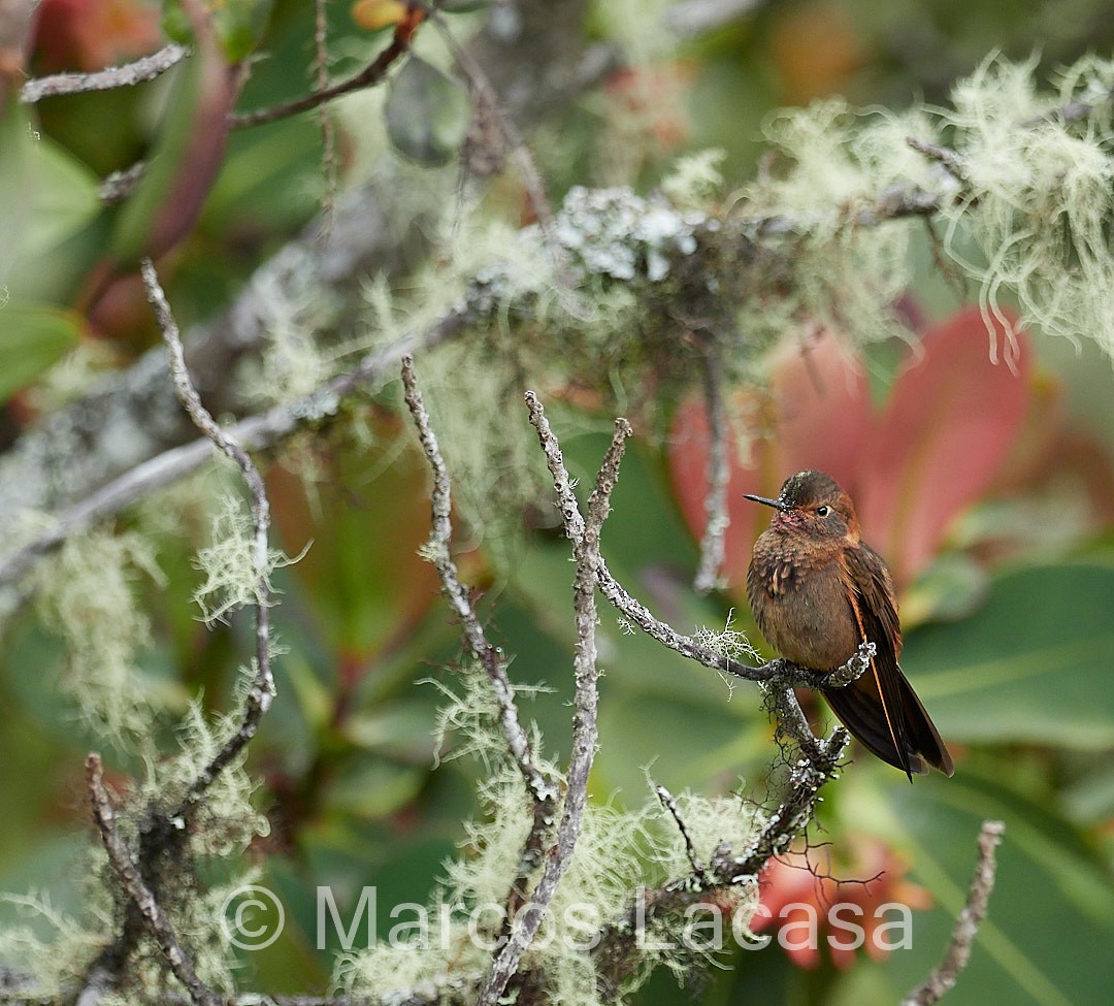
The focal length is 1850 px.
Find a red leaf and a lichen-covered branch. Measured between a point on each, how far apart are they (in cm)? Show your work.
Red leaf: pixel (938, 442), depth: about 76.4 cm
Lichen-covered branch: pixel (483, 645), depth: about 55.7 cm
Gap across the image: about 19.2 cm
Depth gap = 76.4 - 55.7 = 20.7 cm
Total distance = sqrt(gap across the image^2 + depth gap^2) = sqrt(19.2^2 + 20.7^2) = 28.2 cm
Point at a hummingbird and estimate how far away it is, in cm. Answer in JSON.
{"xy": [838, 616], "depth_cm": 55.3}
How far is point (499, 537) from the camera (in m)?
0.79
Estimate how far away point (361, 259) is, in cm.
91.7
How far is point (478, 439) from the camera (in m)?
0.80
